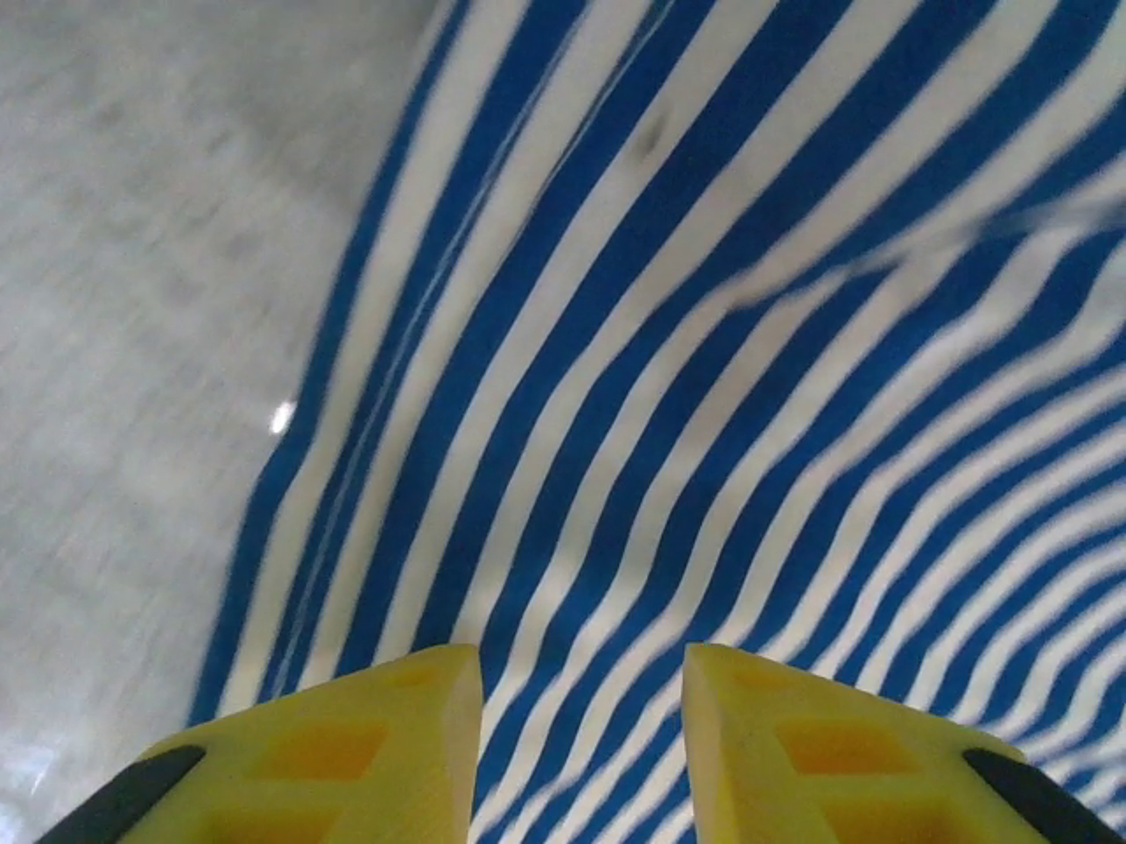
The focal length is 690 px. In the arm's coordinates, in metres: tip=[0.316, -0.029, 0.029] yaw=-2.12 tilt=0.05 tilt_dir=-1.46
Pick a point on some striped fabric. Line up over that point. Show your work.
Striped fabric: pixel (722, 338)
Spot straight below the gripper: (576, 603)
Gap right in the image: about 0.019 m
Gap up in the image: about 0.043 m
Image right, in the arm's axes = (cos(yaw), sin(yaw)) = (cos(-2.12), sin(-2.12)) = (-0.522, -0.853)
Image up, in the arm's axes = (-sin(yaw), cos(yaw)) = (0.853, -0.522)
Move = gap right * image right + gap up * image up = 0.019 * (-0.522, -0.853) + 0.043 * (0.853, -0.522) = (0.027, -0.039) m
New position = tip + move = (0.316, -0.029) + (0.027, -0.039) = (0.343, -0.068) m
Length of the move = sqrt(0.027^2 + (-0.039)^2) = 0.047 m
Already lined up (within 0.02 m)? 0.047 >= 0.02, so no
